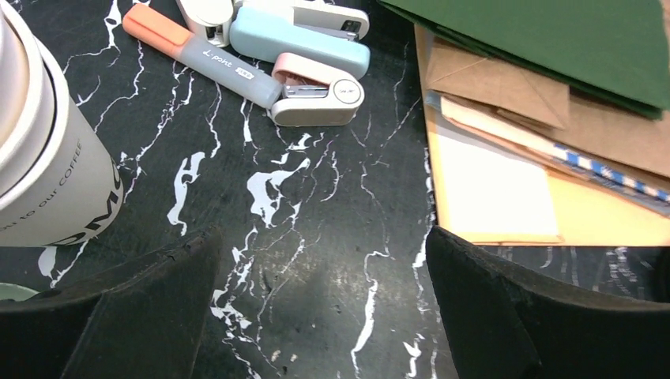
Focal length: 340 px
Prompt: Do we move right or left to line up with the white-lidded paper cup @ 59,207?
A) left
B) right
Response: A

